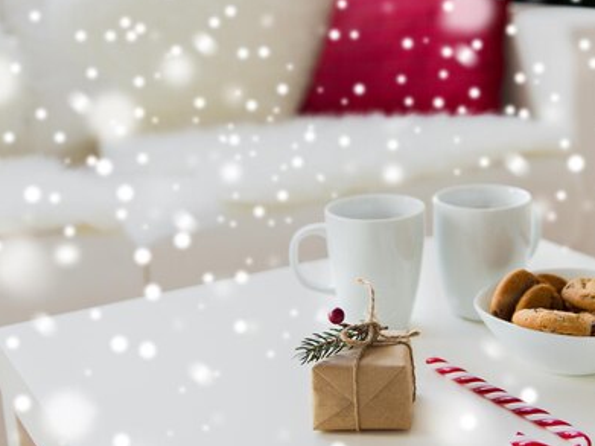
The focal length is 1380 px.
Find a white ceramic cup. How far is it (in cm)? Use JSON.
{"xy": [370, 253], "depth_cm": 123.9}
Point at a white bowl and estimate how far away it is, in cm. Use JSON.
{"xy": [577, 346], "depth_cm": 112.2}
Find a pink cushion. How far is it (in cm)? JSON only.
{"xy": [420, 26], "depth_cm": 216.6}
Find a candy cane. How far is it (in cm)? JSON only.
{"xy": [525, 413], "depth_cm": 109.5}
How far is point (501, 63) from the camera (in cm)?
222.4
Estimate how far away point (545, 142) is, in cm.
207.0
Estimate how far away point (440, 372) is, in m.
1.175
